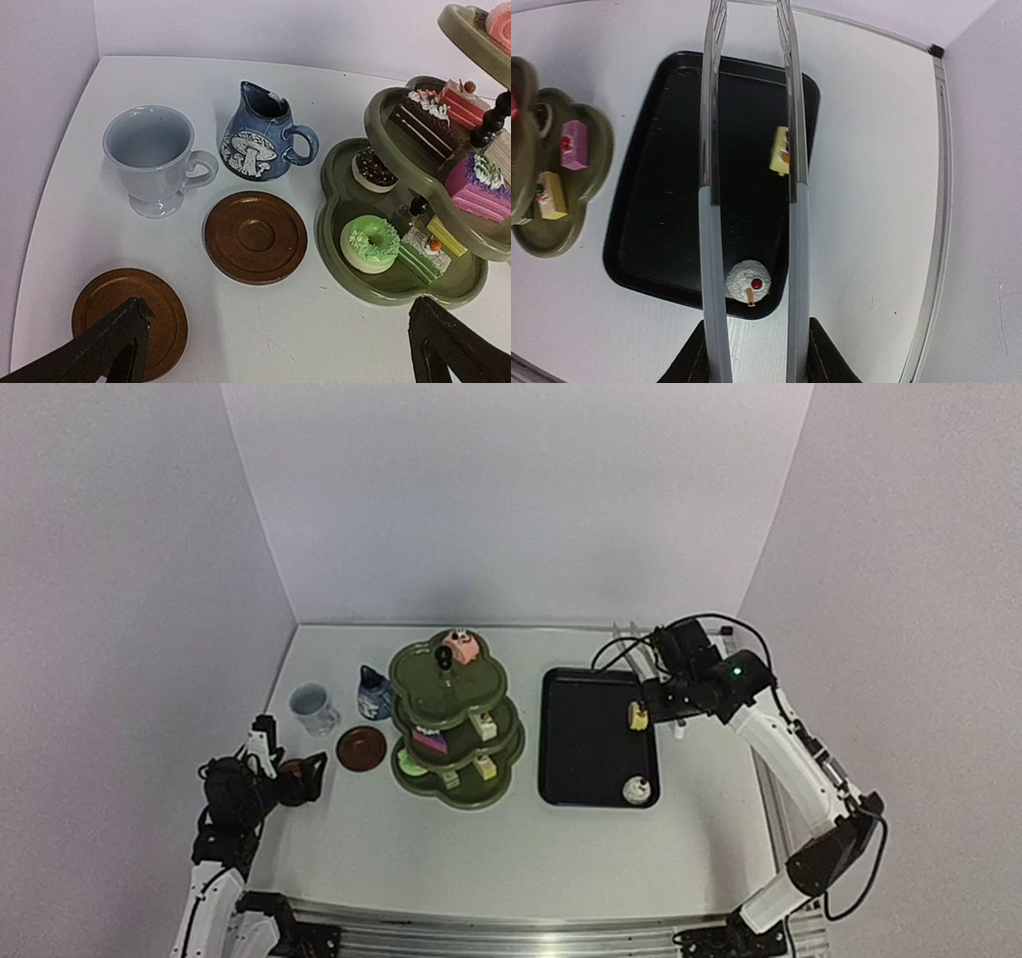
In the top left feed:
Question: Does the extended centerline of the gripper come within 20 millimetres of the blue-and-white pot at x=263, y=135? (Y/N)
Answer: N

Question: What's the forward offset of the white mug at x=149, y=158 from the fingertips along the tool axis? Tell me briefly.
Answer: 221 millimetres more.

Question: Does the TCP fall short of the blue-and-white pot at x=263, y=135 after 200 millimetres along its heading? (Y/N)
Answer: Y

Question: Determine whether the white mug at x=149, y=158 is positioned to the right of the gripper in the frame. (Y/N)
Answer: N

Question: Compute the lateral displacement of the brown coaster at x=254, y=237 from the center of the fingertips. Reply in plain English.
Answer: 27 millimetres left to line up with the brown coaster at x=254, y=237.

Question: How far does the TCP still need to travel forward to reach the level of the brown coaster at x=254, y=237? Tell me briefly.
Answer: Something like 193 millimetres.

